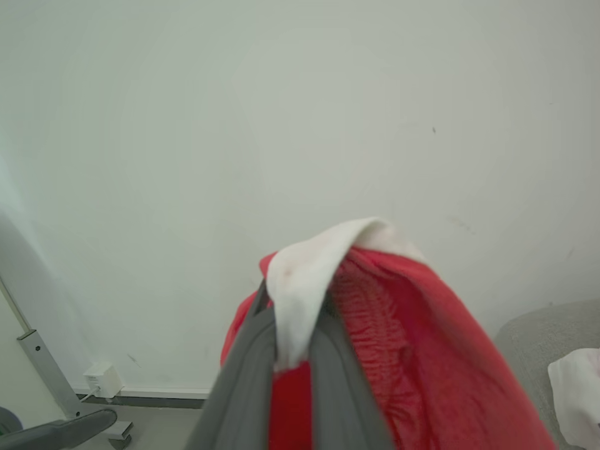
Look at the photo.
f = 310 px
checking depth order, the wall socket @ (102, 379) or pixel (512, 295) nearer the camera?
pixel (512, 295)

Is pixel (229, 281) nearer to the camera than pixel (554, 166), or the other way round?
pixel (554, 166)

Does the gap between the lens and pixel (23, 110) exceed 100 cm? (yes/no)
no

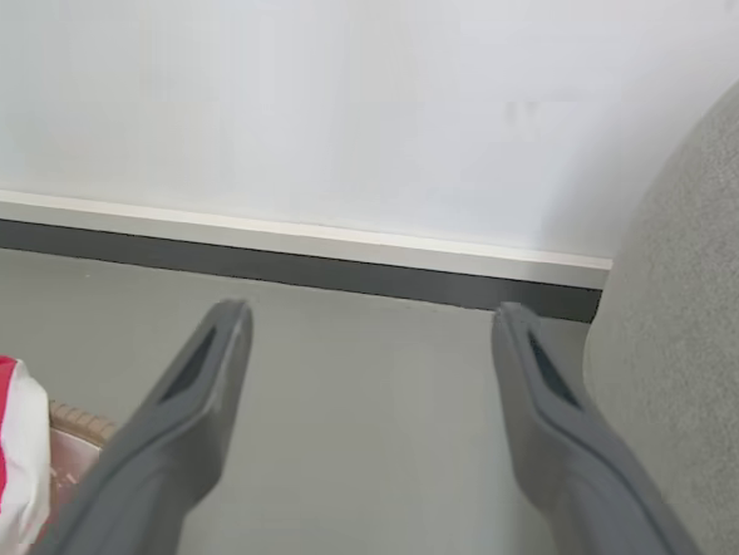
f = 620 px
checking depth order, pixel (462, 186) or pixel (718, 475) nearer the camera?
pixel (718, 475)

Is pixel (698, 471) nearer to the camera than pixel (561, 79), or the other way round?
pixel (698, 471)

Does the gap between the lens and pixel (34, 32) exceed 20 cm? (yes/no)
yes

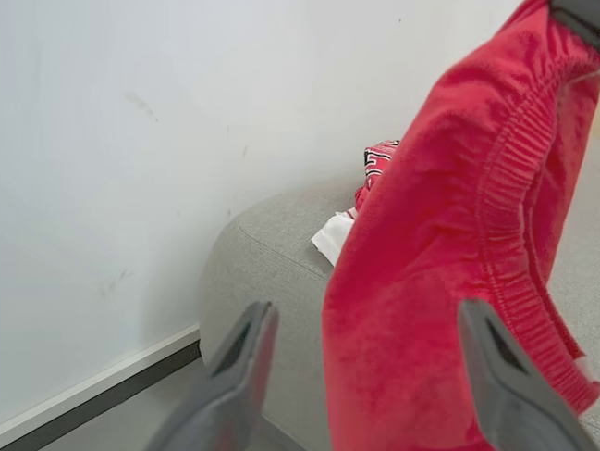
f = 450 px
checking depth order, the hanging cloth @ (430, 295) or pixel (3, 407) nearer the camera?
the hanging cloth @ (430, 295)

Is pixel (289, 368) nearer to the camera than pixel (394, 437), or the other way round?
pixel (394, 437)

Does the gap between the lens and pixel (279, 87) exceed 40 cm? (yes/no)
yes

